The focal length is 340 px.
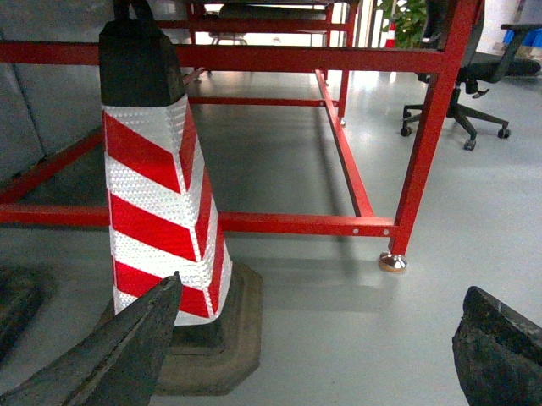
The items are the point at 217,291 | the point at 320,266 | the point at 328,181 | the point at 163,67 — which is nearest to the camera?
the point at 163,67

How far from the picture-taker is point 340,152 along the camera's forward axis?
54.22 inches

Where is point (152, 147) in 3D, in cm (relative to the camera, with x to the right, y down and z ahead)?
(-19.0, -9.7, 51.6)

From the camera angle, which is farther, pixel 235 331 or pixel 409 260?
pixel 409 260

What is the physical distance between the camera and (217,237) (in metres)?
0.706

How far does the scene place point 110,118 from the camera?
1.637 feet

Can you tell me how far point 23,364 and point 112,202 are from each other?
1.423 feet

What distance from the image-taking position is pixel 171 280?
9.5 cm

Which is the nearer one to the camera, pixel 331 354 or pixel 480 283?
pixel 331 354

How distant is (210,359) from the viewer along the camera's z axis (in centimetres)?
67.9

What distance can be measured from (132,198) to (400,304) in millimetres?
678

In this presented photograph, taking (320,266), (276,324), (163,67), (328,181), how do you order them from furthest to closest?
(328,181), (320,266), (276,324), (163,67)

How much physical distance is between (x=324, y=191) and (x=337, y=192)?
0.165ft

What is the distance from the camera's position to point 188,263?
0.600 m

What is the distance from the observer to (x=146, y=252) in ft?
1.930

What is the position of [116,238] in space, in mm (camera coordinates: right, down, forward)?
(-273, 46, 576)

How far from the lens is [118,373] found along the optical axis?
0.069 meters

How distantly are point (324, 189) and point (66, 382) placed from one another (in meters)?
1.346

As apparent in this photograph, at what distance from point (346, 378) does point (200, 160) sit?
1.711ft

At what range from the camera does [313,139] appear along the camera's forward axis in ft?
6.341

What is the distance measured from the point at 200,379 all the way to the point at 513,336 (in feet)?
2.210

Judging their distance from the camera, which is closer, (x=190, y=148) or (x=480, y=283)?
(x=190, y=148)

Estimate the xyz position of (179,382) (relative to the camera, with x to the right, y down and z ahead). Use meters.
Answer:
(-0.184, 0.326, 0.642)
